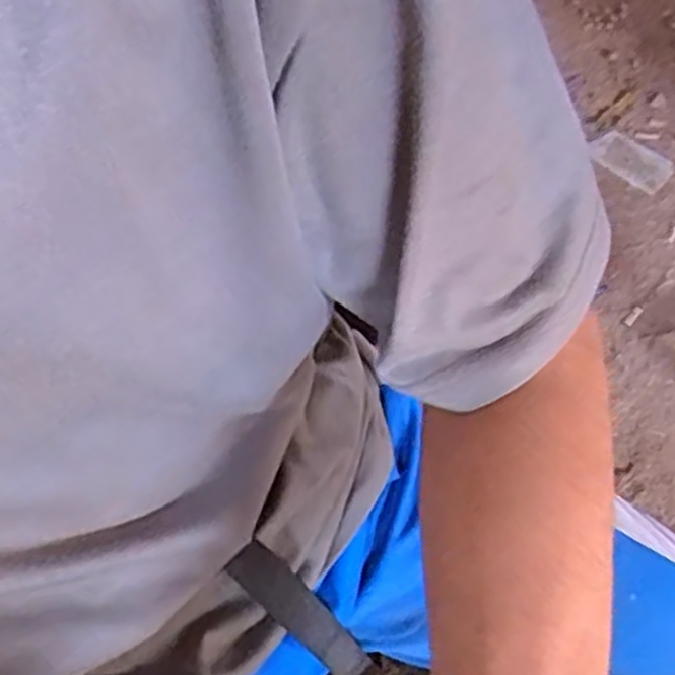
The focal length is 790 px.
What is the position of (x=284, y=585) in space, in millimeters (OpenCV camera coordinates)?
(-28, 133, 424)

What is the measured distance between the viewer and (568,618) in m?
0.240

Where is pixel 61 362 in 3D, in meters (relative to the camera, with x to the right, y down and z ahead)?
(-0.079, 0.008, 0.234)

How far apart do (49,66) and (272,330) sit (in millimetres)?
139

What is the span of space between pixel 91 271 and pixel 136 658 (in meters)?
0.282

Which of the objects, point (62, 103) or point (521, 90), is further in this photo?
point (521, 90)

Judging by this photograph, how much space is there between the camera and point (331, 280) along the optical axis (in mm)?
283

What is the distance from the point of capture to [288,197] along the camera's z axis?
0.791ft

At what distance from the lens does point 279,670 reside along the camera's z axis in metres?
0.491

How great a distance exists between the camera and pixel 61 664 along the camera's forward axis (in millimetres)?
326

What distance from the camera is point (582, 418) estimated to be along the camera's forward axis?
0.275 meters

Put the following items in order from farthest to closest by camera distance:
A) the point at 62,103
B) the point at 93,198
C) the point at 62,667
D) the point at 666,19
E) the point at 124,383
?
1. the point at 666,19
2. the point at 62,667
3. the point at 124,383
4. the point at 93,198
5. the point at 62,103

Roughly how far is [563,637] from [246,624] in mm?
241

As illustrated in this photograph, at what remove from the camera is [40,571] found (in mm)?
309

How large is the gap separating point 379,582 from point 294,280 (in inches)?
11.72

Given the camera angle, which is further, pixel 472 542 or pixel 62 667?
pixel 62 667

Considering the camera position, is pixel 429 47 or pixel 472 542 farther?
pixel 472 542

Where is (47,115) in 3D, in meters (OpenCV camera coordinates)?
(-0.063, -0.048, 0.180)

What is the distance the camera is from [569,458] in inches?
10.44

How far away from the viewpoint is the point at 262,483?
15.19 inches

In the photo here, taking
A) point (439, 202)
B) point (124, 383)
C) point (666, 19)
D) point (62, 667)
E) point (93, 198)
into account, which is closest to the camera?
point (93, 198)

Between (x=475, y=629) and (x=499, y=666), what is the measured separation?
0.014 m

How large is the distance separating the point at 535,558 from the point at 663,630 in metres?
0.355
